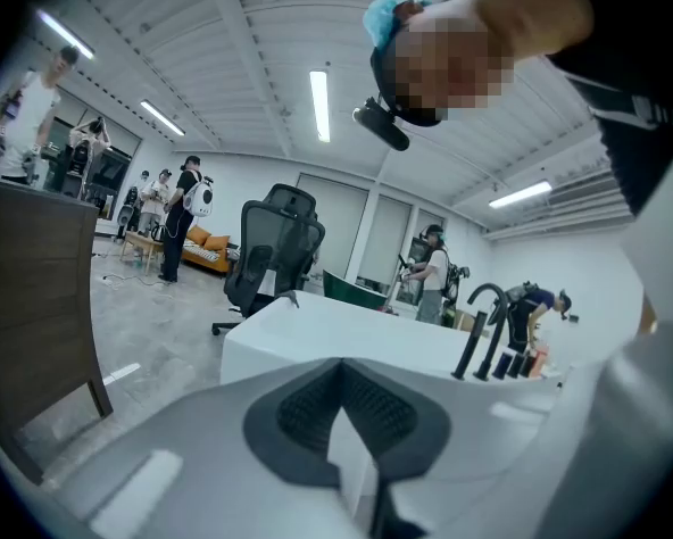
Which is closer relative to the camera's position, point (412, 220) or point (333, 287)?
point (333, 287)

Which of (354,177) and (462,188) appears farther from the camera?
(354,177)

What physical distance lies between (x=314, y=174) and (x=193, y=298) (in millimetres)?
3171

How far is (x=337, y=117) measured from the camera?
2034 millimetres

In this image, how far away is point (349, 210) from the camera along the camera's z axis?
11.422ft

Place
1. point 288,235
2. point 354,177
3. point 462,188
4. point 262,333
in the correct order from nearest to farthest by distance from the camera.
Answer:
point 262,333 < point 288,235 < point 462,188 < point 354,177

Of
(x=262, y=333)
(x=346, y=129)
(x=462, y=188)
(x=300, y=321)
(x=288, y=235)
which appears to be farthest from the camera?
(x=462, y=188)

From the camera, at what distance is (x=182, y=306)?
130.3cm

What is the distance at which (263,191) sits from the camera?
3325 mm

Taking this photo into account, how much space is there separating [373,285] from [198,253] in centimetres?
350.3

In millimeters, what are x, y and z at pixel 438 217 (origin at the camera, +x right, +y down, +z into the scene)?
(2339, -1201, 3523)

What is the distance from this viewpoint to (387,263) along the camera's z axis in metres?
3.516

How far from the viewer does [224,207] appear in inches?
129.10

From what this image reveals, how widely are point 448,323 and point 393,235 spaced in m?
2.376

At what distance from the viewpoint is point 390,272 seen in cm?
352.3

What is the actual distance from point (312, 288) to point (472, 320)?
2.854 metres

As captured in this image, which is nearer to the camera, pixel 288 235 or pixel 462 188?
pixel 288 235

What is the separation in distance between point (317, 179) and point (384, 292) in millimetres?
2837

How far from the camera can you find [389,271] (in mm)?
3521

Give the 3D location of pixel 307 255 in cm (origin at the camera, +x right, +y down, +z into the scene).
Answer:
(-18.4, -9.1, 107.4)

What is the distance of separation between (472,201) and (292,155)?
150.12 inches

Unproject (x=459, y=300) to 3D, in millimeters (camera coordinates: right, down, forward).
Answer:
(2803, 703, 3363)

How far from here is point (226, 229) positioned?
3289 millimetres
